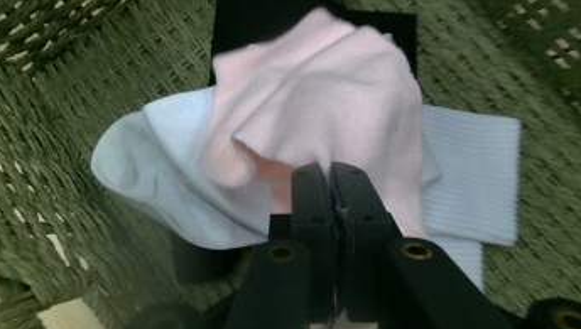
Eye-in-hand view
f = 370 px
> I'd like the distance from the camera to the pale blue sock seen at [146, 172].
7.9 in
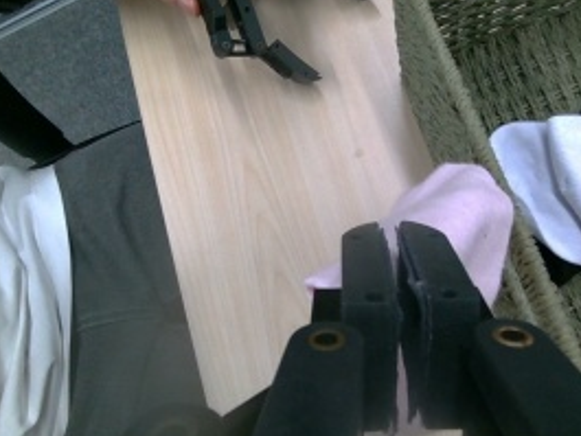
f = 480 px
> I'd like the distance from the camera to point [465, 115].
7.6 in
